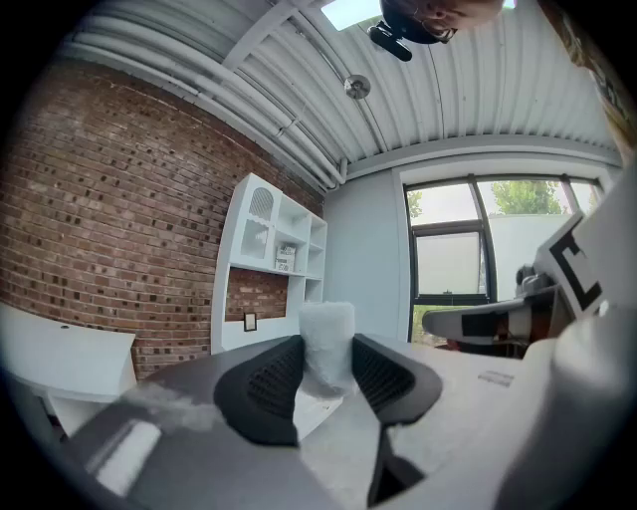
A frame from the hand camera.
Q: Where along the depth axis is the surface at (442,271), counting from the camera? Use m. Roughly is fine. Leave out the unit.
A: 1.40
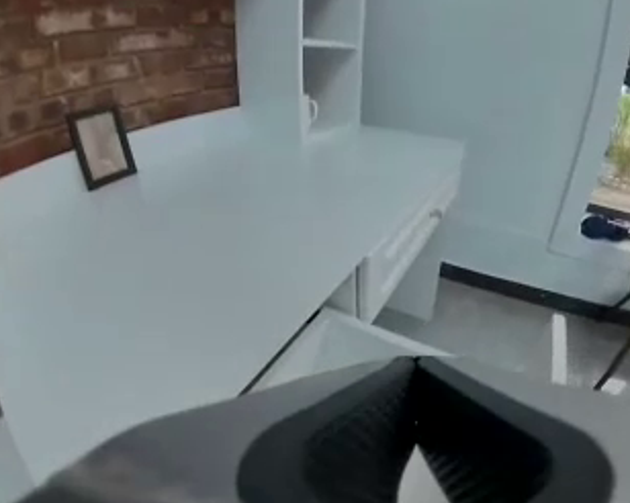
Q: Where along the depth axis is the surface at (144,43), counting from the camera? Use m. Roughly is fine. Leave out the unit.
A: 0.61
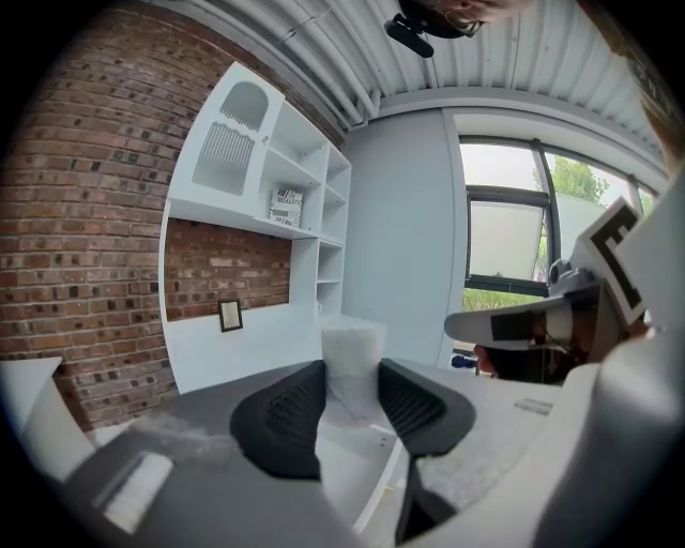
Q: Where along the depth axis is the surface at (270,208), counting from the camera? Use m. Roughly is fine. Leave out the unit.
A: 0.80
